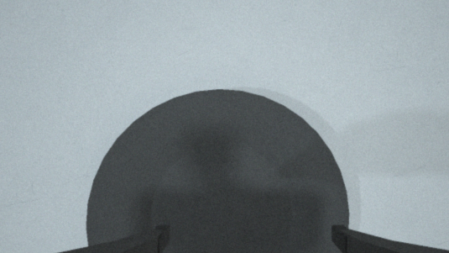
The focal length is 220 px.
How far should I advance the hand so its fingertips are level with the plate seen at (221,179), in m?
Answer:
0.079m
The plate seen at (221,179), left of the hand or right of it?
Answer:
Left
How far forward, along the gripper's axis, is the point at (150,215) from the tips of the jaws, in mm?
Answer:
76mm
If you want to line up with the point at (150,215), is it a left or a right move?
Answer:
Left
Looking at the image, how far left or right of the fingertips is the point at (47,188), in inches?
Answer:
Left: 7.6in
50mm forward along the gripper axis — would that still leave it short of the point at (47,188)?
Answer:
Yes
